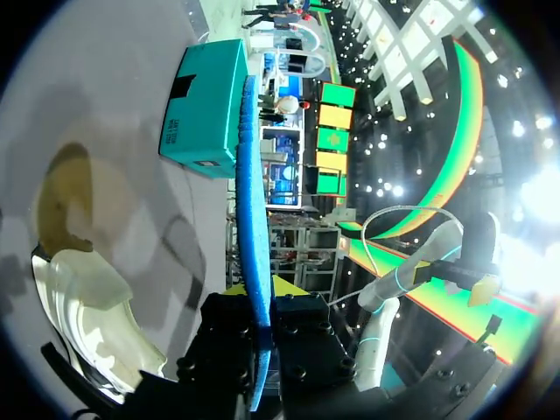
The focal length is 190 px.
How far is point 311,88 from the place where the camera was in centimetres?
550.8

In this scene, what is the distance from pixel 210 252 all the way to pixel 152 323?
0.420m

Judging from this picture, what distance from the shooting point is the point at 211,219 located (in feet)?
2.194

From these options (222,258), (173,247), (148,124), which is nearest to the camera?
(148,124)

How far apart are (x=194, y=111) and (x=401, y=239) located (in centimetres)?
570.5

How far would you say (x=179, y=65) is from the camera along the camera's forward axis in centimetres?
28.3

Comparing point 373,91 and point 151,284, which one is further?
point 373,91

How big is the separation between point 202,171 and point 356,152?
6855 mm

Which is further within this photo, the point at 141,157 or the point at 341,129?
the point at 341,129

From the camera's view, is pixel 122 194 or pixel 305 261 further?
pixel 305 261

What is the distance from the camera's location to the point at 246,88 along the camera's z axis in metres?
0.073

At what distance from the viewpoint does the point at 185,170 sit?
0.432 m

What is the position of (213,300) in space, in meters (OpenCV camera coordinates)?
(-0.030, 0.045, 0.081)

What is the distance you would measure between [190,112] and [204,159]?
0.353 feet

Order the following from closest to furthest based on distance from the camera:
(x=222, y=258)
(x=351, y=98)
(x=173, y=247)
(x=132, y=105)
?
(x=132, y=105) → (x=173, y=247) → (x=222, y=258) → (x=351, y=98)

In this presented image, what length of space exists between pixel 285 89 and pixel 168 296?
656.0cm

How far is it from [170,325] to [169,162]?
377 mm

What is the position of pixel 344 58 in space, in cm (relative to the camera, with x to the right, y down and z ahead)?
(277.6, -601.0, 510.6)

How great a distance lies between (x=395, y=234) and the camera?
14.843ft

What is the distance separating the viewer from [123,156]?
20.2cm

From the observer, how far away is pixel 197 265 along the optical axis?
530 millimetres

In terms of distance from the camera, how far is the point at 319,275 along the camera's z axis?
2391mm

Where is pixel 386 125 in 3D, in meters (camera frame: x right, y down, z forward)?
(3.593, -2.701, 4.707)
